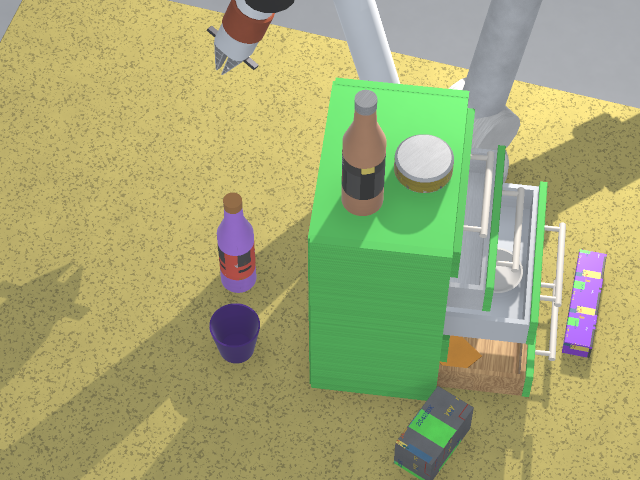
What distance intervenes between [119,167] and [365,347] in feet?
2.092

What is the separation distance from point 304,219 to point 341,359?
1.169ft

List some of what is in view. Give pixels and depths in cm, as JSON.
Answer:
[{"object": "can", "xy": [423, 163], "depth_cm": 235.4}, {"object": "cup", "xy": [235, 331], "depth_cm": 273.0}]

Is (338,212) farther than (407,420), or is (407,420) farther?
(407,420)

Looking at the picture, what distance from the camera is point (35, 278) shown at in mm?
2797

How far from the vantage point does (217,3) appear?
416.3cm

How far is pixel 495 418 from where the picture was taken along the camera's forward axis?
8.700ft

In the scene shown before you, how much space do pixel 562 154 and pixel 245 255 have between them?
2.067ft

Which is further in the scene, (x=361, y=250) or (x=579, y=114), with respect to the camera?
(x=579, y=114)

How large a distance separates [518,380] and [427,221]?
0.406 meters

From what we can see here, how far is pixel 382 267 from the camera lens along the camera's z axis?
235.2 cm

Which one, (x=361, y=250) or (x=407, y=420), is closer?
(x=361, y=250)

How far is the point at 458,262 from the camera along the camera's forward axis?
2.351 meters

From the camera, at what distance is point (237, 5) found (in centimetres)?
258.7

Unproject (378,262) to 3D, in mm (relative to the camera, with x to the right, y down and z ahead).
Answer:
(83, 32, 2342)

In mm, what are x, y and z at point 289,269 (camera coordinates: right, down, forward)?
(-52, 50, 2807)

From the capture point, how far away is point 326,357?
259.2 centimetres

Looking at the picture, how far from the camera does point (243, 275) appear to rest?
2739mm
